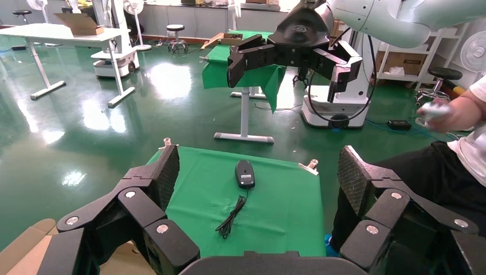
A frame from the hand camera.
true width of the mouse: 7.2 cm
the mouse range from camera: 94.5 cm
